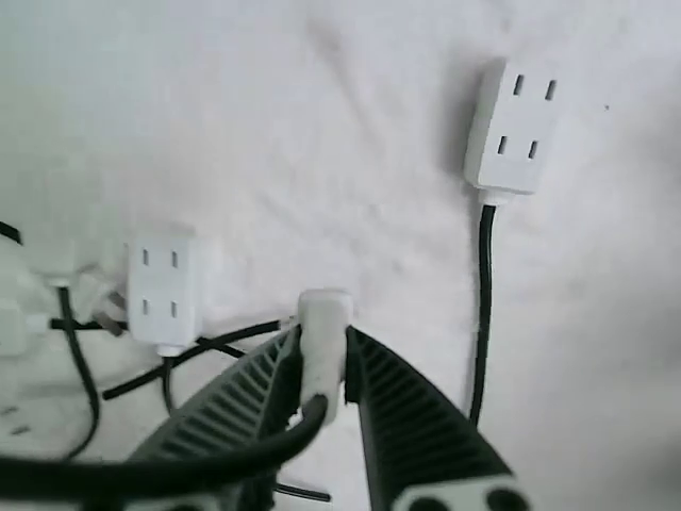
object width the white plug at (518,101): 3.1 centimeters
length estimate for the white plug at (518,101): 5.6 centimeters
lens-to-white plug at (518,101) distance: 18.6 centimeters
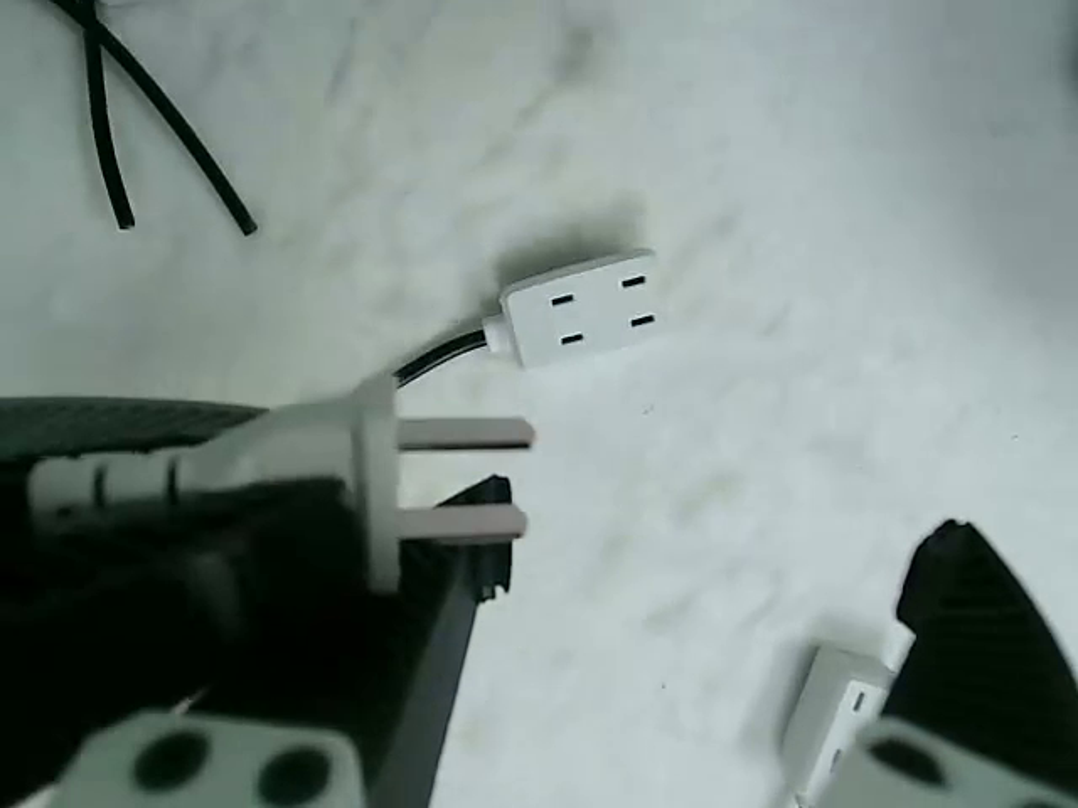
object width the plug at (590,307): 2.8 centimeters
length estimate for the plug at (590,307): 5.4 centimeters
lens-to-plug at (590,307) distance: 23.4 centimeters
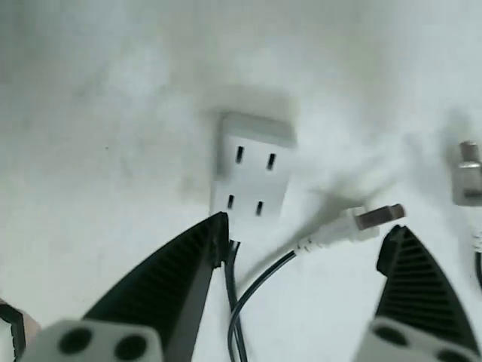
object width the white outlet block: 3.1 centimeters
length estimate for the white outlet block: 5.9 centimeters
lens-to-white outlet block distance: 13.5 centimeters
